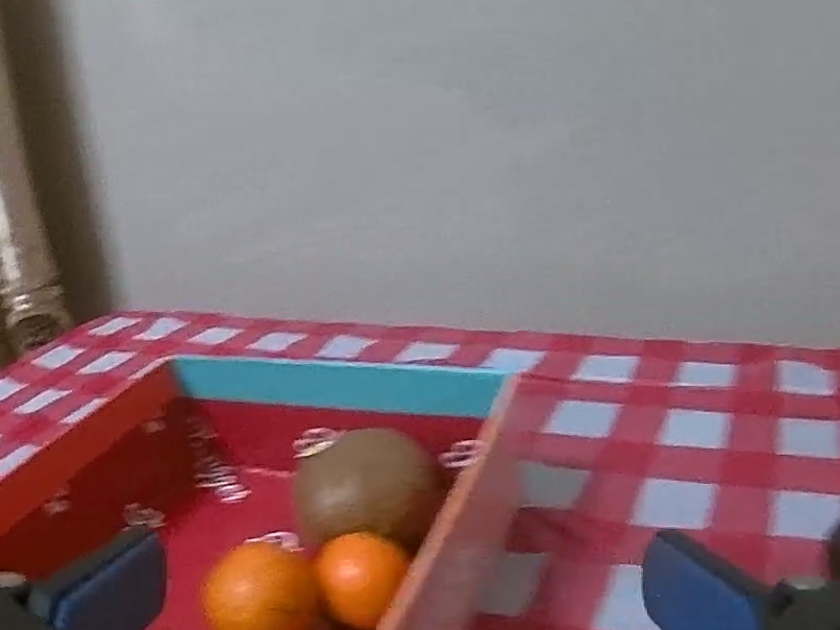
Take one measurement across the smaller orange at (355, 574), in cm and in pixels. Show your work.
Real span ≈ 3.1 cm
Edges: (333, 620), (376, 534)
Span in pixels = sqrt((376 - 333)^2 + (620 - 534)^2) = 96 px
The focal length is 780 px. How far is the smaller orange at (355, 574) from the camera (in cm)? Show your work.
Depth = focal length * real span / span in pixels = 780 * 3.1 / 96 = 25.2 cm
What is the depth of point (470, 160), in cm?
48.6
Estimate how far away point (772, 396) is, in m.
0.35
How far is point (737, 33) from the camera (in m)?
0.38
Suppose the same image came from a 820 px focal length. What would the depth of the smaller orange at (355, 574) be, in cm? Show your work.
Depth = focal length * real span / span in pixels = 820 * 3.1 / 96 = 26.5 cm
